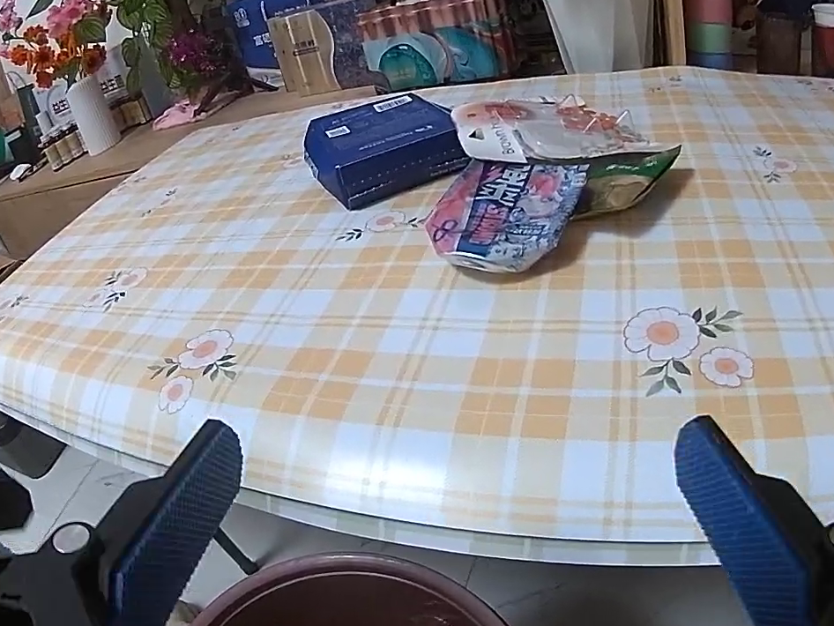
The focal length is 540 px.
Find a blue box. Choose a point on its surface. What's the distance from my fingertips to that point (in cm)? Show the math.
Where the fingertips would meet: pixel (465, 424), depth ≈ 12.9 cm
Blue box: pixel (368, 152), depth ≈ 42.0 cm
Ahead = object depth − fingertip depth = 42.0 − 12.9 = 29.1 cm
Right of the fingertips ≈ -7.4 cm
Down from the fingertips ≈ -13.3 cm
Distance = √(ahead² + right² + down²) = √(29.1² + (-7.4)² + (-13.3)²) = 32.8 cm
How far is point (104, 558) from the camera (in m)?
0.062
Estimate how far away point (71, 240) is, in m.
0.550
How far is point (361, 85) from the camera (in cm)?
93.4
